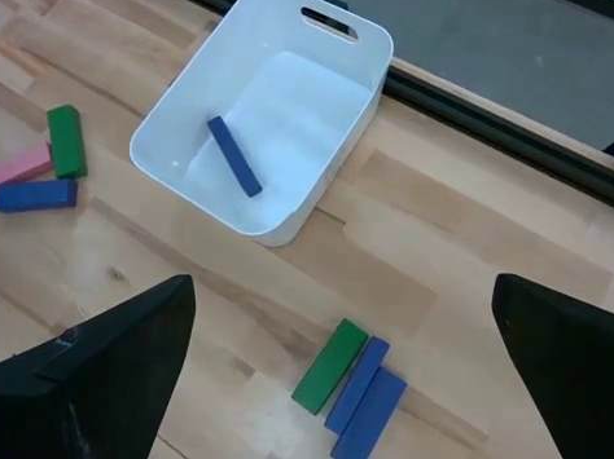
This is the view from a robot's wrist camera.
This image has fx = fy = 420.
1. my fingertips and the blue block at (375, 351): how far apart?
Around 22.5 centimetres.
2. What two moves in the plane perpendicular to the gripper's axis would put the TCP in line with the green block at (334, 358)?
0.6 centimetres right; 15.7 centimetres down.
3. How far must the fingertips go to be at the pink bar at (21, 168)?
Around 41.8 centimetres.
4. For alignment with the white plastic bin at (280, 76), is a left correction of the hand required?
Yes.
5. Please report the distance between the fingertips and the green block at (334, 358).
Around 23.5 centimetres.
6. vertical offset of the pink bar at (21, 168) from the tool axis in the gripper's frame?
3.5 centimetres down.
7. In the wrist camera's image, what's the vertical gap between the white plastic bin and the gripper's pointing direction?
4.6 centimetres up.
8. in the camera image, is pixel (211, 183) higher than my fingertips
Yes.
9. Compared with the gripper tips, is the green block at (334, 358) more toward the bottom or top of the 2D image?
Bottom.
